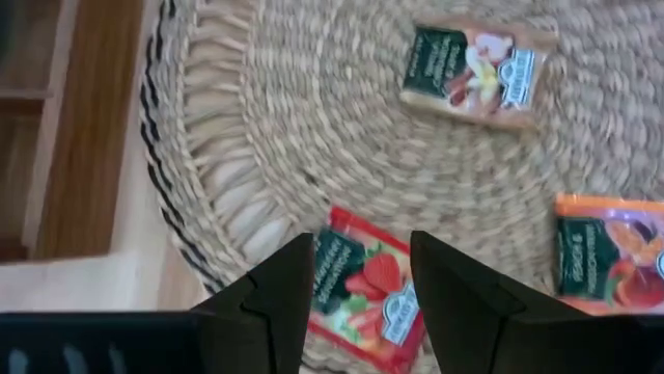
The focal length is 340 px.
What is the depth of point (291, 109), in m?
0.201
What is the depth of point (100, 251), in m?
0.194
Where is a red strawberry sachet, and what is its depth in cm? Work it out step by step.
Position in the image: (365, 317)
Opposite edges: (340, 345), (397, 240)
Span in pixels = √((397 − 340)² + (345 − 240)²) = 119 px
Real span ≈ 6.5 cm
Distance = focal length × real span / span in pixels = 340 × 6.5 / 119 = 18.6 cm
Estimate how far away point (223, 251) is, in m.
0.192
